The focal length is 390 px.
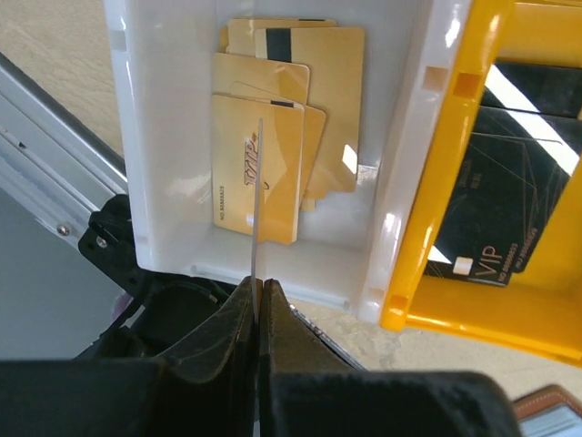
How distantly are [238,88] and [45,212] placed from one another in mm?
193

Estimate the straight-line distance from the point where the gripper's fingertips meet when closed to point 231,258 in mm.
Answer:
91

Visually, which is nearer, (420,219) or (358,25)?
(420,219)

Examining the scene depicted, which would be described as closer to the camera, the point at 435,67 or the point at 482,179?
the point at 435,67

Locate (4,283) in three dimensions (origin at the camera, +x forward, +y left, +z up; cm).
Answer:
(35.3, 26.6, -6.0)

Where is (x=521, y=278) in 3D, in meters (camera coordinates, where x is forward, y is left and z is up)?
(0.230, -0.135, -0.035)

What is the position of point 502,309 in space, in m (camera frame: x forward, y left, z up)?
(0.213, -0.115, -0.050)

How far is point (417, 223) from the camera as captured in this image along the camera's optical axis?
0.147m

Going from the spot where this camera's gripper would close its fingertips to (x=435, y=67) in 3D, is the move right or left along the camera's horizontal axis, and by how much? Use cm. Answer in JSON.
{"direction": "right", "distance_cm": 5.5}

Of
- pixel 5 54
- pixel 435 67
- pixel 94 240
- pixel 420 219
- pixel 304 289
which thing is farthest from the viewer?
pixel 94 240

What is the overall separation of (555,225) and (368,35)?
140mm

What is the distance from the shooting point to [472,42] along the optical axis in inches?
4.55

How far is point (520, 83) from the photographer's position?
0.176 m

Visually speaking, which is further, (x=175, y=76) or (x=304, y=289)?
(x=304, y=289)

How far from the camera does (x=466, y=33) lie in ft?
0.378

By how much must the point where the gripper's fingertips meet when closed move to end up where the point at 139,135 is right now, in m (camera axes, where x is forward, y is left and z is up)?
(0.012, 0.052, 0.060)

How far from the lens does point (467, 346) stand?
0.267m

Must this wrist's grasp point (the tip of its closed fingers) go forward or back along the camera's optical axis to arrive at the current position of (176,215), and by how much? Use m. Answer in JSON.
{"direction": "forward", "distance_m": 0.057}

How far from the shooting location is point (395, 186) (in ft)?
0.469

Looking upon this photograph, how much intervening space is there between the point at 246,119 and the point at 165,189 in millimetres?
61

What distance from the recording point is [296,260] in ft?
0.772

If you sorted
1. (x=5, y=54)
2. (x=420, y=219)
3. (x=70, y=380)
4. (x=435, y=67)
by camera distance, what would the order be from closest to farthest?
1. (x=70, y=380)
2. (x=435, y=67)
3. (x=420, y=219)
4. (x=5, y=54)

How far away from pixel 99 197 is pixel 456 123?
0.786 ft

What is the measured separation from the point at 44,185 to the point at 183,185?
0.146m

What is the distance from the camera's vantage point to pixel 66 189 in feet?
0.909

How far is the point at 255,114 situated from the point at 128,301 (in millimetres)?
198

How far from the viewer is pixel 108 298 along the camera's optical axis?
1.078 ft
